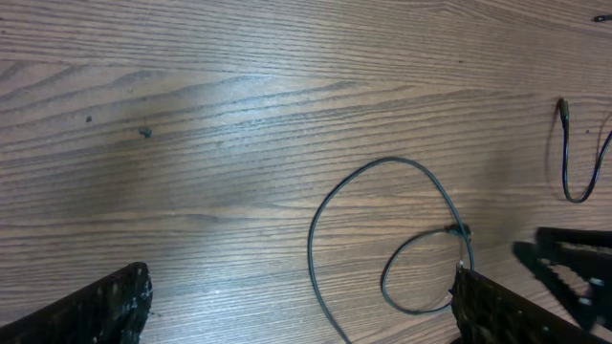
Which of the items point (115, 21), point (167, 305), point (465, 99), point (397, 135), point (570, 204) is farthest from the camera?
point (570, 204)

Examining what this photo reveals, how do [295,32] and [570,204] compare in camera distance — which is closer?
[295,32]

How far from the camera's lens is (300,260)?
0.33m

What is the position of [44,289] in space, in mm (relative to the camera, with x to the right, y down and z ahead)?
(-216, 96, 254)

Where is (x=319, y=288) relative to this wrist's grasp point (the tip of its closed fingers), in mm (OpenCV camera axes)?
(15, 92, 241)

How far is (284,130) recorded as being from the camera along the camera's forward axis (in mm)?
300

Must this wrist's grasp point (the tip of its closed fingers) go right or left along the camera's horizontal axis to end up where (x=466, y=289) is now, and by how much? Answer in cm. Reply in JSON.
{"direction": "right", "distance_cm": 4.7}

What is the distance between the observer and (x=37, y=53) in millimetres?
232

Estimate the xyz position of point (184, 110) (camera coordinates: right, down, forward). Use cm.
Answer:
(-10.7, -5.4, 26.9)

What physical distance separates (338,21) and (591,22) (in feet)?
1.22

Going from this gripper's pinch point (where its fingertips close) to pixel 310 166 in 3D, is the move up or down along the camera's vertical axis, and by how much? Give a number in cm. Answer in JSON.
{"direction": "up", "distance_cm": 4.0}

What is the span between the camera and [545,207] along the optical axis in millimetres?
435

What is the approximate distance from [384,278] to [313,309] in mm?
91

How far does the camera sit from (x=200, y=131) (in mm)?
276

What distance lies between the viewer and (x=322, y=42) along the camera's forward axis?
30.1 cm

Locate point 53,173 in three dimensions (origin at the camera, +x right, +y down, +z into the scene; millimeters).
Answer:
(-202, 1, 245)

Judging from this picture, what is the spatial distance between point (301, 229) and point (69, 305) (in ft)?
0.86

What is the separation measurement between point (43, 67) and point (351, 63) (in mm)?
259

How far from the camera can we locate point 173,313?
29.0cm

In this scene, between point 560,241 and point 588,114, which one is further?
point 588,114

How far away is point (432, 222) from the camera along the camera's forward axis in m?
0.37

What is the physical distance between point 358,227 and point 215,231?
0.15 metres

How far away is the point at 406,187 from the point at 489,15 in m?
0.22

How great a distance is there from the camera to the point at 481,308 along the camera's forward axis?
81 millimetres

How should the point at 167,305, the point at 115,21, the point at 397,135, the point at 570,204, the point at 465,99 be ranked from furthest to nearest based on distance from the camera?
the point at 570,204 > the point at 465,99 > the point at 397,135 > the point at 167,305 > the point at 115,21

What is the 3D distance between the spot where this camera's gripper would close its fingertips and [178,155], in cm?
21.6
